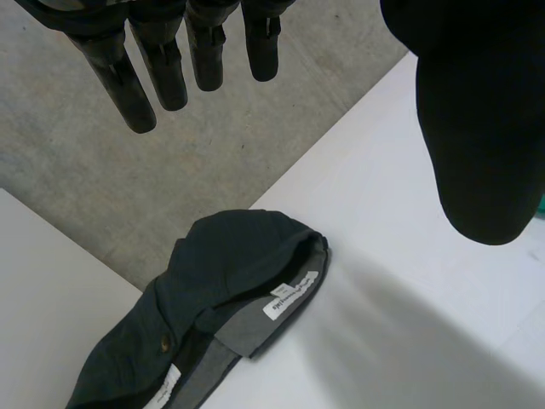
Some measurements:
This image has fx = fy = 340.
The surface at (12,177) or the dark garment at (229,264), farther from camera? The surface at (12,177).
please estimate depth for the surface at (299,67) ~65.7 cm.
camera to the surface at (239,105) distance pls ~64.8 cm.
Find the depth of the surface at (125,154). ~62.2 cm.
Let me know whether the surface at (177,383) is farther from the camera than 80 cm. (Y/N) N.
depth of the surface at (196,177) ~66.4 cm.
